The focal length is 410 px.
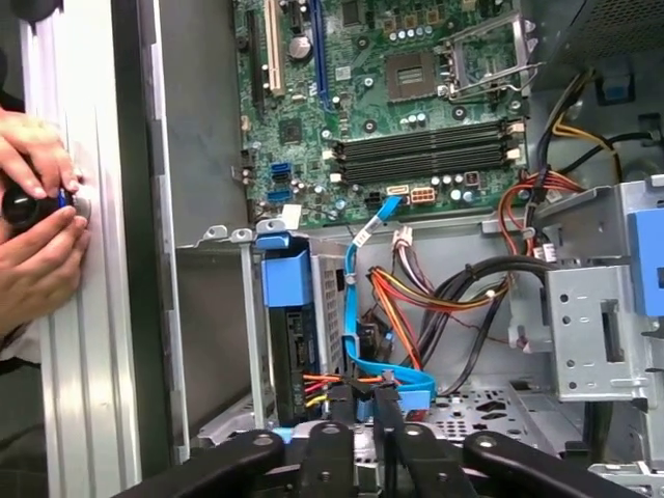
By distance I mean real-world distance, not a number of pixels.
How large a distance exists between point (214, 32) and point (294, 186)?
0.484ft

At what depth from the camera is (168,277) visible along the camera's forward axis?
23.0 centimetres

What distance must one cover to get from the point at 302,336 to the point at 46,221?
329mm

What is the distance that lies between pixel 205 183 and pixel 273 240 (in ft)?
0.43

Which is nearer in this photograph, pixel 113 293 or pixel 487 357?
pixel 487 357

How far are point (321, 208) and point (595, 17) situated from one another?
0.749ft

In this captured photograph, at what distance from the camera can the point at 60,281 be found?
0.42m

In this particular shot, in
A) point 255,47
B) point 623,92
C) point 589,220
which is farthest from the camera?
point 255,47

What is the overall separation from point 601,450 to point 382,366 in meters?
0.12

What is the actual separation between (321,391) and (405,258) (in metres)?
0.15

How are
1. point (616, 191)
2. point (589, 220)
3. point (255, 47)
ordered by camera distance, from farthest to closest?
point (255, 47) > point (589, 220) > point (616, 191)

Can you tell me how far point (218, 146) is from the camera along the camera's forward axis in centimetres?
34.5

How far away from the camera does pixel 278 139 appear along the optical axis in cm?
37.4

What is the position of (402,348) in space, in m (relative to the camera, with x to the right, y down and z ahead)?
(0.061, 0.082, 0.357)

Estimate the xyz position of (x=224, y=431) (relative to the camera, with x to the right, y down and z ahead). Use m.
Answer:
(-0.064, 0.106, 0.245)

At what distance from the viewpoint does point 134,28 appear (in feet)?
0.75

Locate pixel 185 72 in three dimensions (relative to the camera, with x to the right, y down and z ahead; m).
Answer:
(-0.108, -0.134, 0.299)

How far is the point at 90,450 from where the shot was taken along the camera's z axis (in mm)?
436

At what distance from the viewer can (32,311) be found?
16.67 inches

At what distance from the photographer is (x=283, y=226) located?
0.729 feet

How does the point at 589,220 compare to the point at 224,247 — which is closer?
the point at 589,220

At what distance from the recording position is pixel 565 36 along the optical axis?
0.834 ft

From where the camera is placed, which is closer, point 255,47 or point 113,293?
point 255,47
